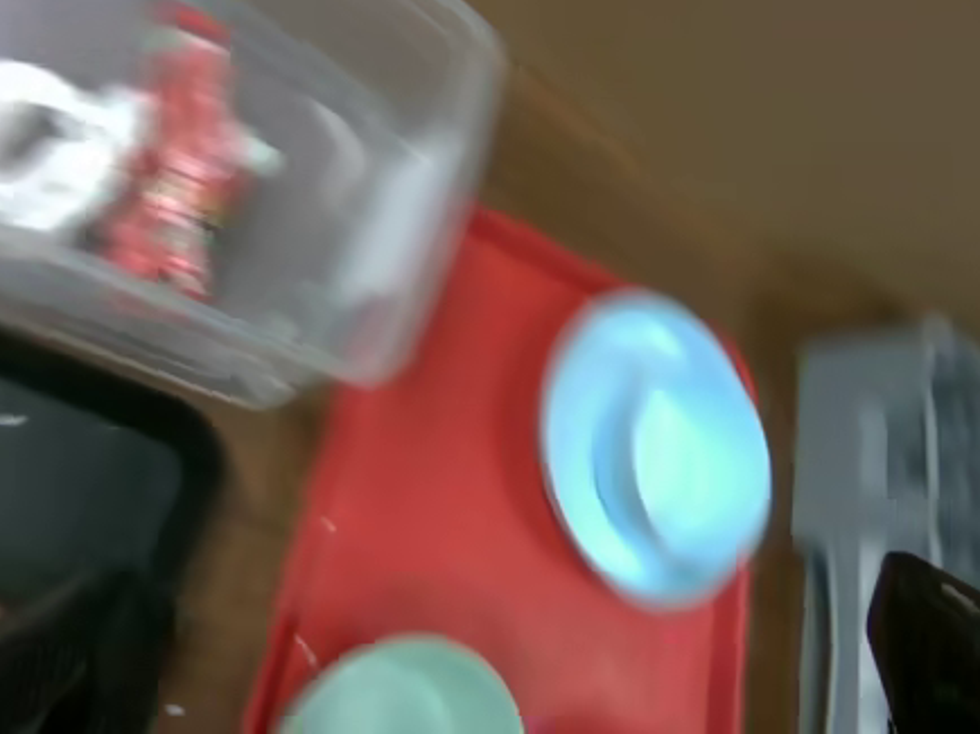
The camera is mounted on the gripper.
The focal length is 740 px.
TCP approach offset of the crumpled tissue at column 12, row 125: 21.8 centimeters.
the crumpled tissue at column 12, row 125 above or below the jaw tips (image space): Above.
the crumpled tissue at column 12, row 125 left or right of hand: Left.
